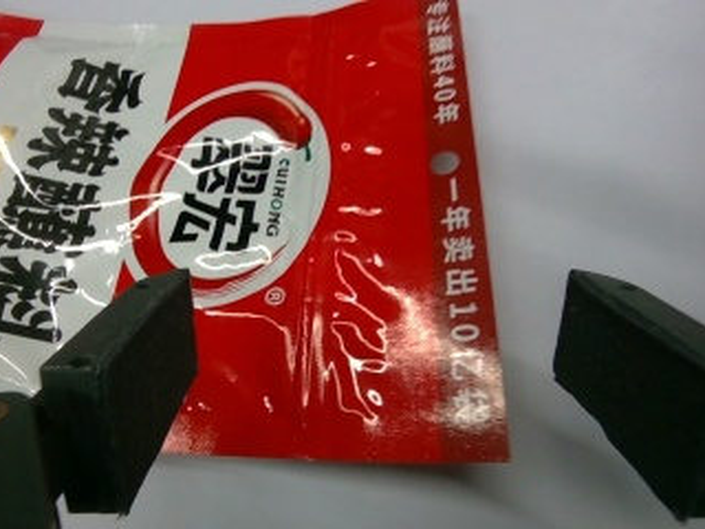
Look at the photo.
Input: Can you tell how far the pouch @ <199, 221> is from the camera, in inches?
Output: It's 5.6 in away.
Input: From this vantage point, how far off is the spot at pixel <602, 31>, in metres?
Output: I'd say 0.179 m.
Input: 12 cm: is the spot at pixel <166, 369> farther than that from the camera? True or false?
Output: False.
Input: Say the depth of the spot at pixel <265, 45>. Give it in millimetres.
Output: About 175 mm from the camera.
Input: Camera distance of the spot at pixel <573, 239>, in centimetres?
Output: The depth is 13.8 cm.
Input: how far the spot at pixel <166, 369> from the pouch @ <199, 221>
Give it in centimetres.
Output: Around 7.1 cm, point to point.
